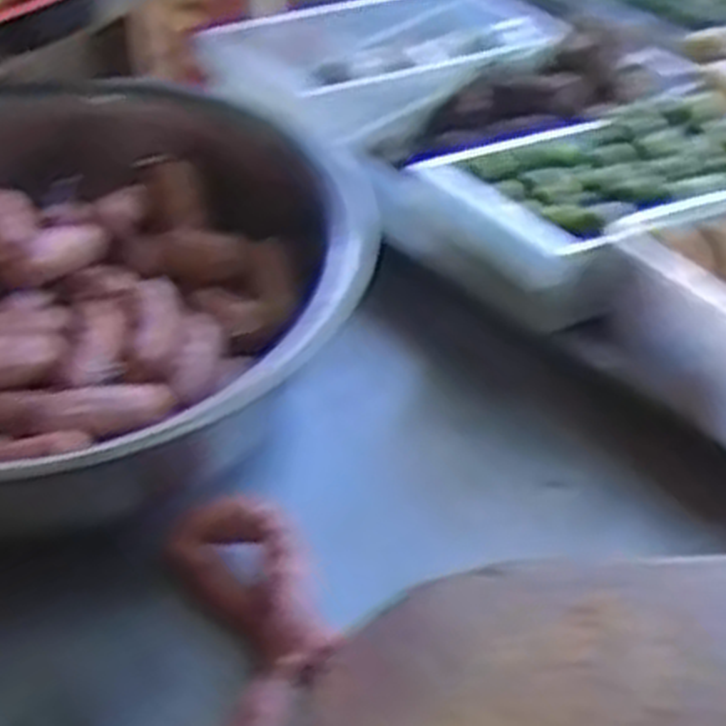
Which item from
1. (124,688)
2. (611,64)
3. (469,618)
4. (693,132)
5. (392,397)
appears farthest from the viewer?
(611,64)

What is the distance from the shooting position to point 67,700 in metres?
0.594

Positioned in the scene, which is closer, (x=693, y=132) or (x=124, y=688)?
(x=124, y=688)

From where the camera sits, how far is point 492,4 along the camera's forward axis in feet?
3.439

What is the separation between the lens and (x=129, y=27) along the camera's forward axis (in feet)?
2.837

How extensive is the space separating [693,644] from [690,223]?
0.285 m

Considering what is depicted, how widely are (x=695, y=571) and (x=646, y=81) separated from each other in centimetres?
49.0

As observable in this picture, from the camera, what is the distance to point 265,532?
24.19 inches

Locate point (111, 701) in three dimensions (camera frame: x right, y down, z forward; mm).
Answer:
(-131, 176, 588)

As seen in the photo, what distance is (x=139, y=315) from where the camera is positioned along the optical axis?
650mm

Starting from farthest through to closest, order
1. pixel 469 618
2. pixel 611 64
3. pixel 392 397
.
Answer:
pixel 611 64 → pixel 392 397 → pixel 469 618

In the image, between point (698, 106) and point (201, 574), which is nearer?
point (201, 574)

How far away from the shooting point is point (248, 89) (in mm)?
922

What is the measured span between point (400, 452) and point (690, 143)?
0.978 feet

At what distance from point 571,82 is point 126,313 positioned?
41.2 cm

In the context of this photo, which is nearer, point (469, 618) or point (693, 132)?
point (469, 618)

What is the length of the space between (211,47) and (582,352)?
14.83 inches

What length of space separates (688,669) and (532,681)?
0.066m

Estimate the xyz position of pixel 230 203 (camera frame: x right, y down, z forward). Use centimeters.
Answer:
(-9.3, -11.1, 79.8)

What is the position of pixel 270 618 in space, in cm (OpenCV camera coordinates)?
(-4.8, 13.0, 58.1)

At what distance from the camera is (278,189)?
748mm

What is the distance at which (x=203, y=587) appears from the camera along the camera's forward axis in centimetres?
62.0

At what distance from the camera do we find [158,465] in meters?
0.612
